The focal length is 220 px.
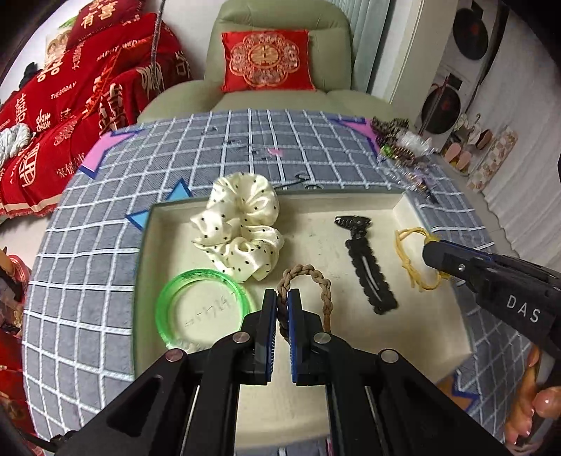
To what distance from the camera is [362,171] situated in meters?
0.30

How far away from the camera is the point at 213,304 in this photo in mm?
167

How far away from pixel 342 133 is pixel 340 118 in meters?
0.08

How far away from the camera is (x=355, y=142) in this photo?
349 mm

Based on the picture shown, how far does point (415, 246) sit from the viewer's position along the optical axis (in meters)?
0.22

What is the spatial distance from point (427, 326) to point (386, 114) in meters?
0.76

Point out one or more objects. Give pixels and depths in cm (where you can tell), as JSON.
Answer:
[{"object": "black lace hair clip", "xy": [366, 270]}, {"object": "cream tray", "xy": [316, 225], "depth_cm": 22.6}, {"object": "green bangle", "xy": [203, 309]}, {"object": "dotted cream scrunchie", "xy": [242, 228], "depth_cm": 17.2}, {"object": "brown braided cord bracelet", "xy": [312, 274]}, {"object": "yellow cord bracelet", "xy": [409, 261]}]

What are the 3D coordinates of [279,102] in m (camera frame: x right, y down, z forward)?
(-0.014, -0.502, 0.674)

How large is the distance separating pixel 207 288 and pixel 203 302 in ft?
0.04

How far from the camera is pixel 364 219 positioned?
0.22 meters

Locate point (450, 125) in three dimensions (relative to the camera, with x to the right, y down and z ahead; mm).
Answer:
(1513, -1031, 1303)

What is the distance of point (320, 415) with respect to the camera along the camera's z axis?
0.12 m

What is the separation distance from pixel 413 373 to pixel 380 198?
8.58 inches

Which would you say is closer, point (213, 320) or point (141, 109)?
point (213, 320)

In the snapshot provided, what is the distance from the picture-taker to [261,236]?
0.17 metres

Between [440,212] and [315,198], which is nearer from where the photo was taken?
[315,198]

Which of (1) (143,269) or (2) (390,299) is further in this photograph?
(2) (390,299)

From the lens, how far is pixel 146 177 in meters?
0.25
